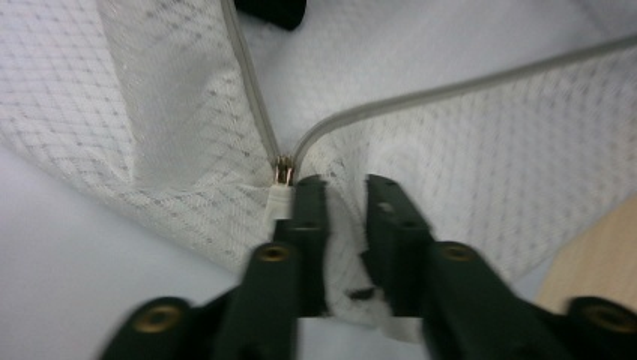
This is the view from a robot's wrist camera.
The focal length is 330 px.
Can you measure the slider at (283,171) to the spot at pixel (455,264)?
About 67mm.
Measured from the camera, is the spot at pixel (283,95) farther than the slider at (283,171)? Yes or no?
Yes.
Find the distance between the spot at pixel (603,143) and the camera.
About 134mm.
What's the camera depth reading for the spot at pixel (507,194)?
About 121mm.
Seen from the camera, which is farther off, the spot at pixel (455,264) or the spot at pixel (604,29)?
The spot at pixel (604,29).
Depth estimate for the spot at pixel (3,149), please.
About 145mm.
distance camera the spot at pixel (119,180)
About 110mm.
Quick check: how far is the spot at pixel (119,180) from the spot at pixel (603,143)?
About 188mm.
